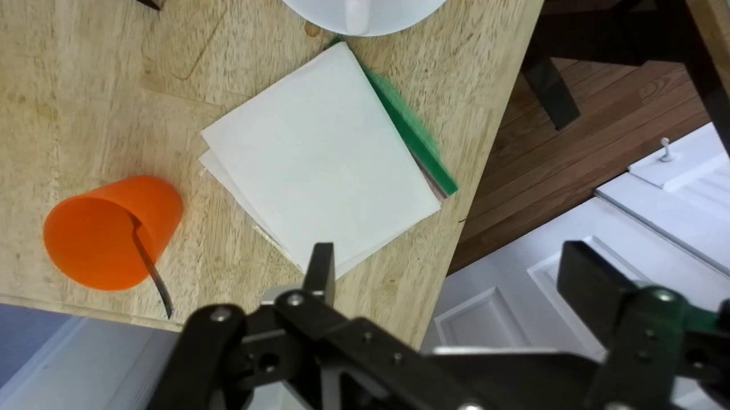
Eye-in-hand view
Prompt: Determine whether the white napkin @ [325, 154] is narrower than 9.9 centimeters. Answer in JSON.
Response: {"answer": false}

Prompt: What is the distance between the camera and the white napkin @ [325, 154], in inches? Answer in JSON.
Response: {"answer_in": 14.2}

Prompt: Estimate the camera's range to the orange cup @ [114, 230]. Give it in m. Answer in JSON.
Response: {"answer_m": 0.309}

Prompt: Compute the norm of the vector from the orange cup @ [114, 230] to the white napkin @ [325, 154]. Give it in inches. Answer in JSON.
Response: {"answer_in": 6.7}

